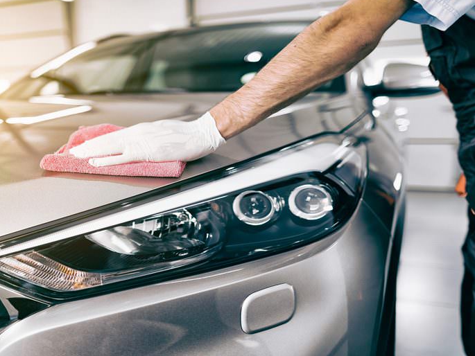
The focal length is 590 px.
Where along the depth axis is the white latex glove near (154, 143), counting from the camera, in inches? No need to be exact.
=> About 34 in.
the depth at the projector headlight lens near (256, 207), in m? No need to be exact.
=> That's 0.78 m.
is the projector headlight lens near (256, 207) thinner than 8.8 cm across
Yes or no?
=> yes
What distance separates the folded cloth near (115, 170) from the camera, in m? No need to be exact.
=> 0.81 m from the camera.
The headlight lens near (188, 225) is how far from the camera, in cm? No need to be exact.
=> About 76 cm.
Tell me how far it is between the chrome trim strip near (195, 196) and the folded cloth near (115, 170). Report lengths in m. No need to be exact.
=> Best guess: 0.12 m.
